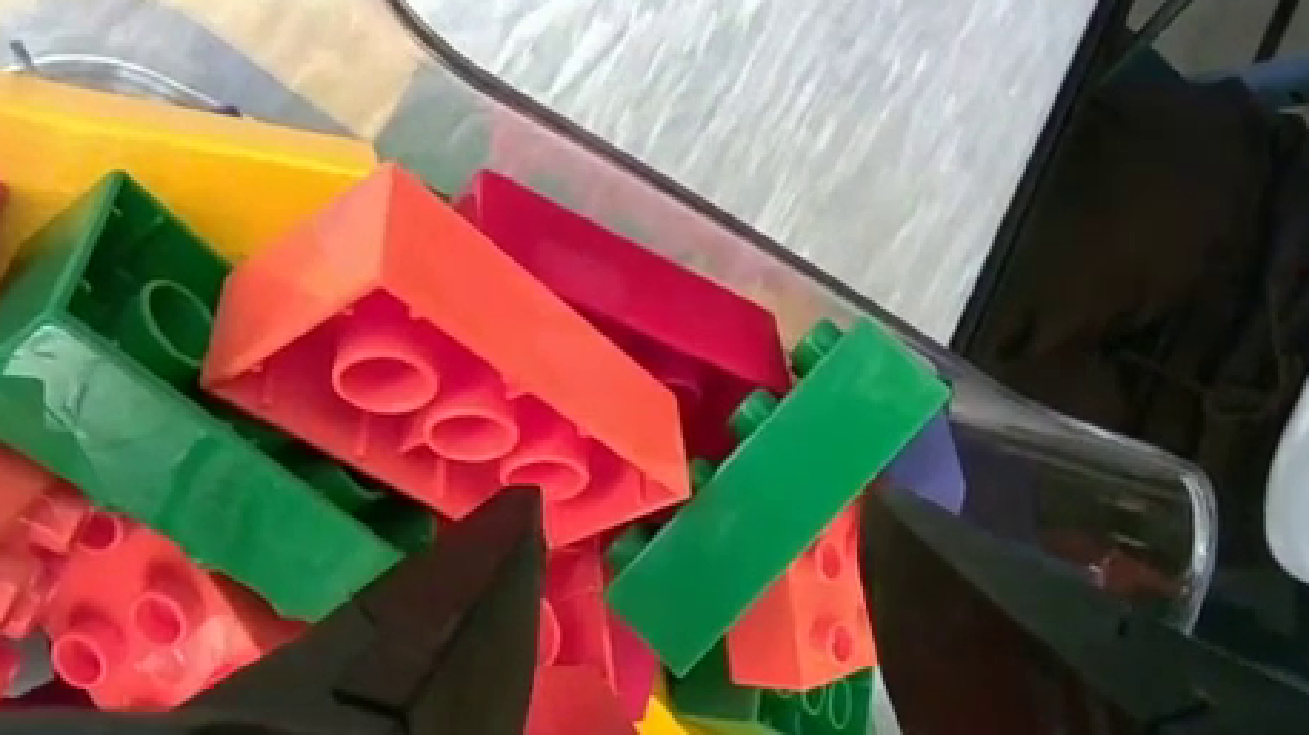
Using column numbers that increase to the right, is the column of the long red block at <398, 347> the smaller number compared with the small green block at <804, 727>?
yes
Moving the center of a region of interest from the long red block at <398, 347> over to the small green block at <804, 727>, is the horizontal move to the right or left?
right
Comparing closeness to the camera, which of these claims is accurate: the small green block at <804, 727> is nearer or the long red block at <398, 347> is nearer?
the long red block is nearer
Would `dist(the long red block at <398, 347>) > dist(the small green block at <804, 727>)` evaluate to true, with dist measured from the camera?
no
